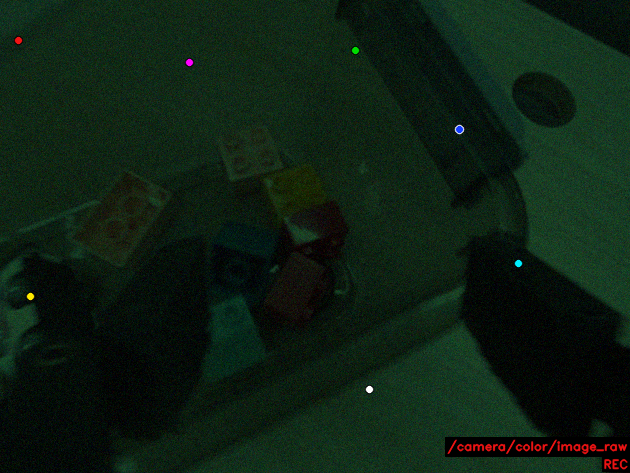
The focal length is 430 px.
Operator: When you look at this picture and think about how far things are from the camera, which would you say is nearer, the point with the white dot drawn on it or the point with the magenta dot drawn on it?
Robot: The point with the white dot drawn on it is nearer.
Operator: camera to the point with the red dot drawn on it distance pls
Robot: 27.7 centimeters.
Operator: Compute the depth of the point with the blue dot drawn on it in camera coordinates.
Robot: The camera is 14.6 centimeters from the point with the blue dot drawn on it.
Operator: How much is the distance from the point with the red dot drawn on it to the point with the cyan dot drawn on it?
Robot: I get 33.5 centimeters.
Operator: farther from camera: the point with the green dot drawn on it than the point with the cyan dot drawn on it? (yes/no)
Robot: Yes
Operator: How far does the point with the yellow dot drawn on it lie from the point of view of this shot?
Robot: That's 18.4 centimeters.
